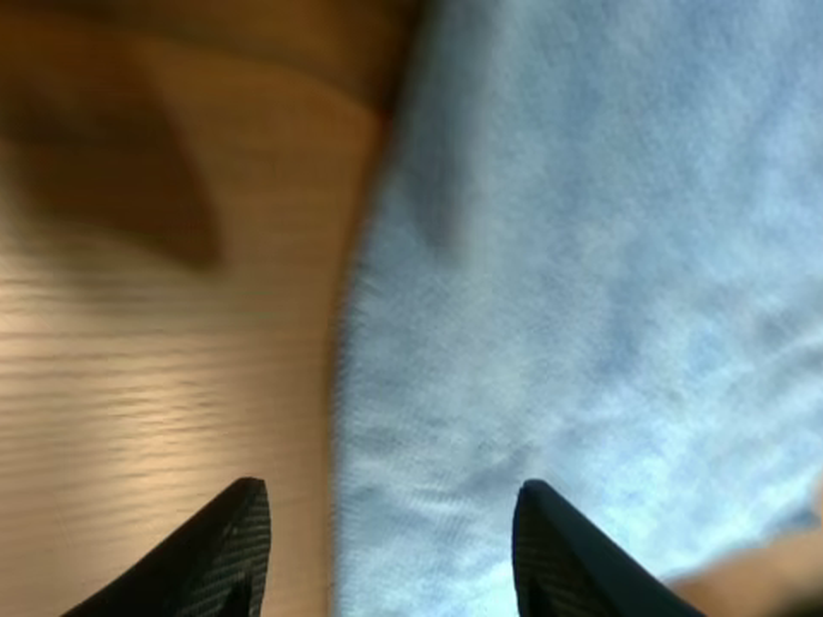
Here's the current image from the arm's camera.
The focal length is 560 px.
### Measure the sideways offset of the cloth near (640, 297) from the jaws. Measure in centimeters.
right by 7.9

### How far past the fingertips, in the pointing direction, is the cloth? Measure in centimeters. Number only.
8.5

